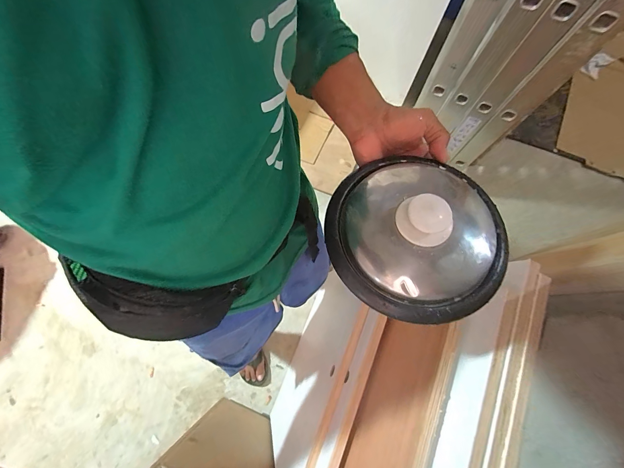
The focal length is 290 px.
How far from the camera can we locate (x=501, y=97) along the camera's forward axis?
0.782m

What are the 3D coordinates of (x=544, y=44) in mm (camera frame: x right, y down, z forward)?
(506, -412, 632)

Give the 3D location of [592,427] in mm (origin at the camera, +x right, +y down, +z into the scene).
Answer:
(293, 203, 304)

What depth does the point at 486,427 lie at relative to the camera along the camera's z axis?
38.3 cm

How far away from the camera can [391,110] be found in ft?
1.137

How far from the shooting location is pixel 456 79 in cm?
76.9

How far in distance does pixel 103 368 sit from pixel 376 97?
143.0 centimetres

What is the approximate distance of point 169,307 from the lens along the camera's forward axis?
1.052ft

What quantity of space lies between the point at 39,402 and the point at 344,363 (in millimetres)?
1298

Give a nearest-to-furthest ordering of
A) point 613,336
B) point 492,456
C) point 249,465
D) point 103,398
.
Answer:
1. point 613,336
2. point 492,456
3. point 249,465
4. point 103,398

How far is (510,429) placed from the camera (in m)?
0.375

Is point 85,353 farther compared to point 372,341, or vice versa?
point 85,353

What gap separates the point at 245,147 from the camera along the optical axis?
0.251m

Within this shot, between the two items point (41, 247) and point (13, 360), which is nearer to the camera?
point (13, 360)

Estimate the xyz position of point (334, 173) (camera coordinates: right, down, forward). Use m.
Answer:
(0.106, -0.284, 1.359)

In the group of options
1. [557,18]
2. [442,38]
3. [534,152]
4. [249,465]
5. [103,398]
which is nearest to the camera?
[557,18]

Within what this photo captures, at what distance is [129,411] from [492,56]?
1668mm

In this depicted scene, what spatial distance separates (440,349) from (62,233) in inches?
19.41

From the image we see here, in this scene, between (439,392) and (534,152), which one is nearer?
(439,392)

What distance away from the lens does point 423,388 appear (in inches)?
17.37

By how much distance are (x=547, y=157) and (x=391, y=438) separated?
5.163 ft

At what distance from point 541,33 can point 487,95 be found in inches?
7.39

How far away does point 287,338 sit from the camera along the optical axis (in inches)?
47.42
